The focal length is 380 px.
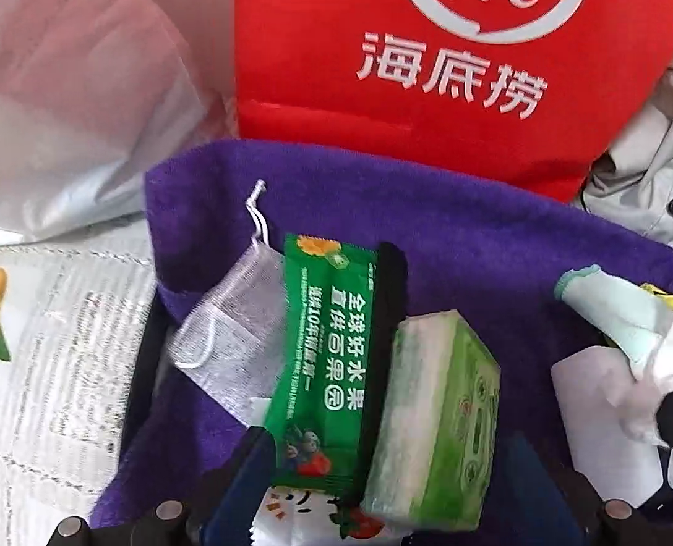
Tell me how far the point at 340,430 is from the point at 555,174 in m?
0.198

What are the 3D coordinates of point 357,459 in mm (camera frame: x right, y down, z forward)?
(6, 68, 128)

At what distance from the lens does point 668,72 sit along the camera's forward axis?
15.9 cm

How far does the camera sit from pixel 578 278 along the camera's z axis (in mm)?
179

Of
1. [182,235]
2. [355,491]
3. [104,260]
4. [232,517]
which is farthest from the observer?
[104,260]

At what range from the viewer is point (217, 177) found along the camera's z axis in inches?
7.28

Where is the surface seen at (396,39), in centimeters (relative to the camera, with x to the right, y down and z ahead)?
(2.3, -11.3, 15.6)

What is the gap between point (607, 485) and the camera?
11.5 centimetres

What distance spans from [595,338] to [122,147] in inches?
11.42

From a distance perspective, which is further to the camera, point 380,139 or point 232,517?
point 380,139

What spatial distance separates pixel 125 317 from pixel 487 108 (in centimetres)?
21.5

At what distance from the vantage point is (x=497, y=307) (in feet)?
0.638

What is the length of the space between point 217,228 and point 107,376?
0.293 ft

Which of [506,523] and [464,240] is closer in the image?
[506,523]

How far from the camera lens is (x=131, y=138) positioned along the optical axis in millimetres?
171

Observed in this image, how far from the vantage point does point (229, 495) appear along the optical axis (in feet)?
0.248

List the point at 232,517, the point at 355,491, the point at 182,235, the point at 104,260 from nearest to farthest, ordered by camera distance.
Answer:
the point at 232,517
the point at 355,491
the point at 182,235
the point at 104,260

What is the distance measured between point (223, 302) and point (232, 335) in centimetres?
1.6

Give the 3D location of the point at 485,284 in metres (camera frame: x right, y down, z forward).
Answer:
(0.083, 0.005, 0.202)

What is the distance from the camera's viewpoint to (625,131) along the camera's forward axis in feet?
0.662

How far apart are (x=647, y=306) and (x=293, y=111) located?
0.720 ft

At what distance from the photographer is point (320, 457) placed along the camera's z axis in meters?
0.127

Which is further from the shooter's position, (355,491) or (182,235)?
(182,235)
